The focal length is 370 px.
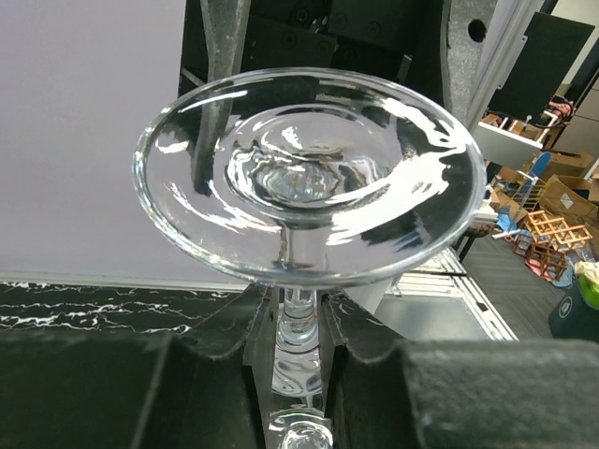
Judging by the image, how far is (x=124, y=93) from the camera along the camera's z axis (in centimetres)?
64.4

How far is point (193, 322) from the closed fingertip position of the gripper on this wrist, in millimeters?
672

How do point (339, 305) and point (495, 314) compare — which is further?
point (495, 314)

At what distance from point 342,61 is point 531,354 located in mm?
157

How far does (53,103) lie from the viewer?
63.4cm

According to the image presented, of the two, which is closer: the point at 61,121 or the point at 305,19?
the point at 305,19

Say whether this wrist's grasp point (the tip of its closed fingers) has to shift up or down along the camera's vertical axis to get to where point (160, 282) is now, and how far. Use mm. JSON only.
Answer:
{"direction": "down", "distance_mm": 107}

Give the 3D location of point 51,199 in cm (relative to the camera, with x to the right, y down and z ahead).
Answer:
(-50.7, -5.7, 73.3)

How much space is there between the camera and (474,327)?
93.6 centimetres

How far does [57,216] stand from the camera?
75.7 cm

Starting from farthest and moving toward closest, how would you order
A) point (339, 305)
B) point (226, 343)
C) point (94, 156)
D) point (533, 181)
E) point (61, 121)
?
point (533, 181) → point (94, 156) → point (61, 121) → point (339, 305) → point (226, 343)

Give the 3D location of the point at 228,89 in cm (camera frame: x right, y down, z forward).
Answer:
(-1.9, -3.7, 9.7)

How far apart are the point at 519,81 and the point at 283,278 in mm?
964

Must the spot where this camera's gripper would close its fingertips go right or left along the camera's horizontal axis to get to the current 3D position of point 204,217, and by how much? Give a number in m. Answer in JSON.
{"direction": "left", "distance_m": 0.018}

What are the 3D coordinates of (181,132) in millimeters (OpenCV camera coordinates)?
(-29, -23, 89)

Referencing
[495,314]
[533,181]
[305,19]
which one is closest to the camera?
[305,19]

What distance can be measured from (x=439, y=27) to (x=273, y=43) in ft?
0.212

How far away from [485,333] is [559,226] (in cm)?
258.5

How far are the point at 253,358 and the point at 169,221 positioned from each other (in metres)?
0.032

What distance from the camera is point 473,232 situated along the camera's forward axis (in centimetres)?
169.9

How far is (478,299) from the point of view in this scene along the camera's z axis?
103.3 cm

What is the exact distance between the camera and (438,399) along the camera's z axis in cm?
3.2

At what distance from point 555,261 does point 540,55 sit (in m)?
2.571

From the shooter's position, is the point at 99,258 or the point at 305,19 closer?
the point at 305,19

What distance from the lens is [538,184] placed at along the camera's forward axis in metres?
3.438

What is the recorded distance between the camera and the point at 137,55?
61.4 centimetres

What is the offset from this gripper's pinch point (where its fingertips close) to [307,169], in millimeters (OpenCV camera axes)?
(3, -33, -62)
